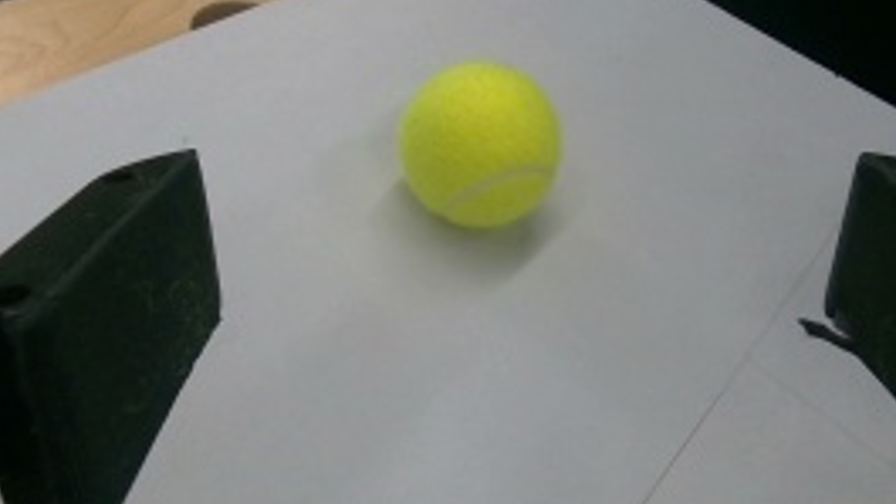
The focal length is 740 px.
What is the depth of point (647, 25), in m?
0.460
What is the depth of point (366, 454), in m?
0.242
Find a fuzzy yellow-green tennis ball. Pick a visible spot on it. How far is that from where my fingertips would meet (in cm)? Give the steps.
Where the fingertips would meet: pixel (508, 221), depth ≈ 10.8 cm
Fuzzy yellow-green tennis ball: pixel (478, 143), depth ≈ 27.2 cm
Forward = object depth - fingertip depth = 27.2 - 10.8 = 16.4 cm
Right of the fingertips ≈ -0.4 cm
Down from the fingertips ≈ -3.6 cm
Distance = √(forward² + right² + down²) = √(16.4² + (-0.4)² + (-3.6)²) = 16.8 cm
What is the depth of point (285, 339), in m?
0.264
